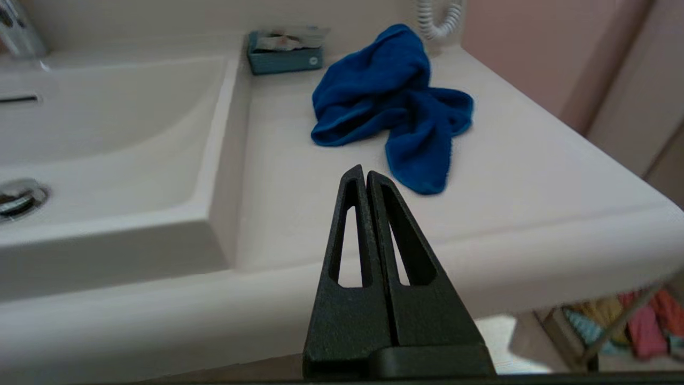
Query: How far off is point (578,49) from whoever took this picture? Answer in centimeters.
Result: Roughly 65.6cm.
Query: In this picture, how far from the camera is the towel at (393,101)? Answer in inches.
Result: Roughly 14.2in.
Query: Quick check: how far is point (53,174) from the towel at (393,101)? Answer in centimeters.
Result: Roughly 50.6cm.
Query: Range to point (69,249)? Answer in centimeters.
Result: Roughly 23.1cm.
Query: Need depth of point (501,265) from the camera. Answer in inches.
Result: Roughly 10.5in.
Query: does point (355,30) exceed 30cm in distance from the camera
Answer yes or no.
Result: Yes.
